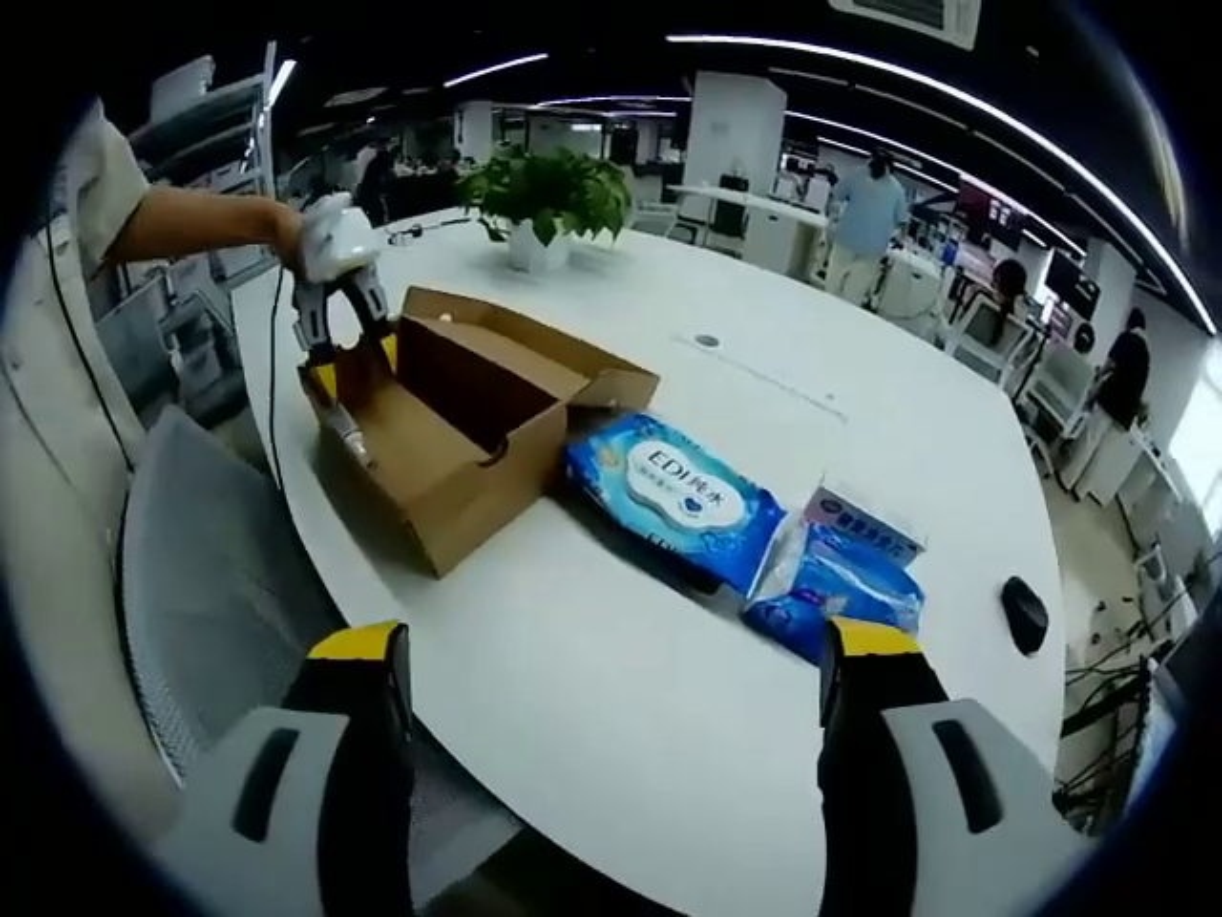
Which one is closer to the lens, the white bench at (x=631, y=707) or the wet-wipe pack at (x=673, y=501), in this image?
the white bench
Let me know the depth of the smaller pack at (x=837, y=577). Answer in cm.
around 25.0 cm
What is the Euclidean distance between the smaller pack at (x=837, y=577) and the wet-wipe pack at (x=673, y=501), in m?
around 0.142 m
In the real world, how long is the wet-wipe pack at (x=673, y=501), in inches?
around 7.4 in
